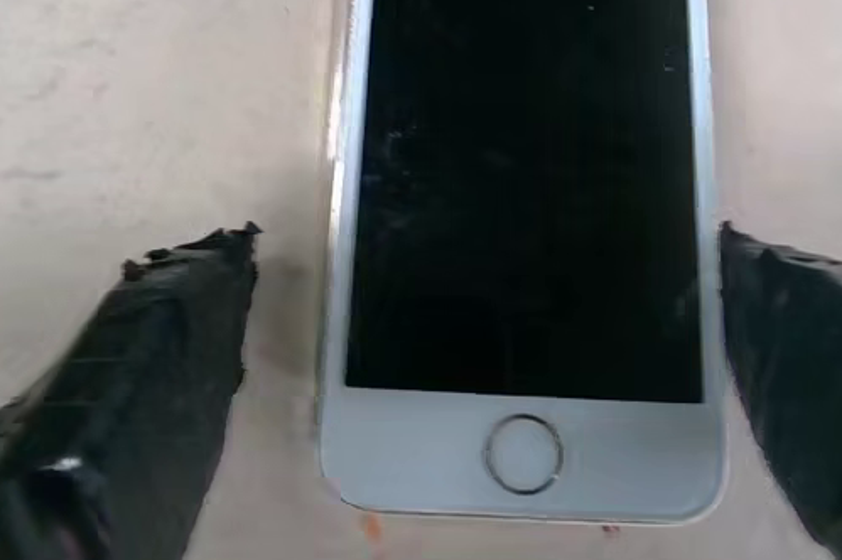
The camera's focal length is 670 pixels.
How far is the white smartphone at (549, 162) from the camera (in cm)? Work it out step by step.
Physical size ≈ 5.6 cm
Endpoints: (334, 162), (711, 162)
Size in pixels = 711 − 334 = 377 px
Distance from the camera = focal length × physical size ÷ size in pixels = 670 × 5.6 ÷ 377 = 10.0 cm
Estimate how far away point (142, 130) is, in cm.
11.1
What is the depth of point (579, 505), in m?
0.089
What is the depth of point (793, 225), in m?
0.112
